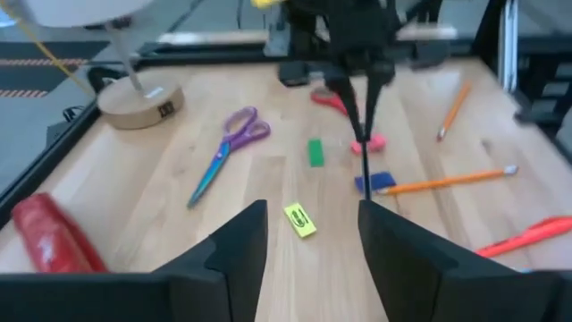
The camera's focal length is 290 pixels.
**Question:** As the camera sees it, on which side, left or right, is the purple-teal scissors free to be touched without a sideways swipe also catching the blue eraser near (382, 180)?
**Answer:** Left.

**Question:** If the blue eraser near (382, 180) were pushed to the right in the image, would it end up nearer the photo's centre?
**Answer:** No.

**Question:** Reading the image line by line, starting at the top like a page of text, which of the green eraser near (315, 143) or the yellow eraser near (302, 224) comes later?
**Answer:** The yellow eraser.

